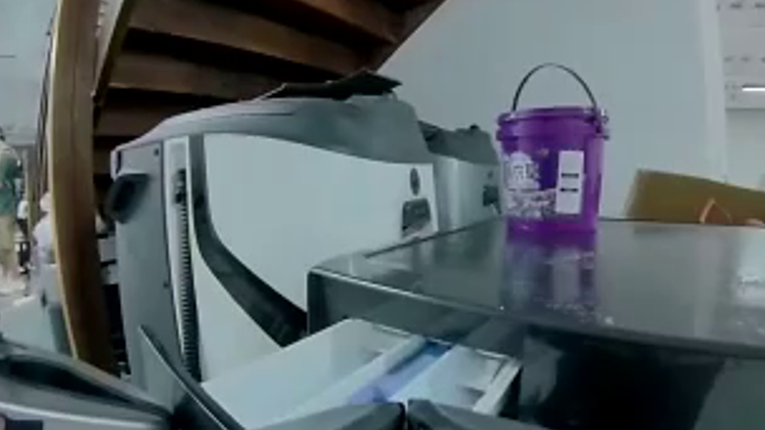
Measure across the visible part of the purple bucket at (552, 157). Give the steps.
Physical span ≈ 14.1 cm
Edge pixels: (502, 150), (602, 150)
Span in pixels = 602 - 502 = 100 px
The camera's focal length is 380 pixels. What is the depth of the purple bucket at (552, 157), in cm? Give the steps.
Distance = focal length × physical span / span in pixels = 380 × 14.1 / 100 = 53.6 cm
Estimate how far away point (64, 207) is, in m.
1.048
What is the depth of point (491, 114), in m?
1.654
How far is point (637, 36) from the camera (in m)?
1.316
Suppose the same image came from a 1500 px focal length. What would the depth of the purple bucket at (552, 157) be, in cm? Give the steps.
Distance = focal length × physical span / span in pixels = 1500 × 14.1 / 100 = 211.5 cm
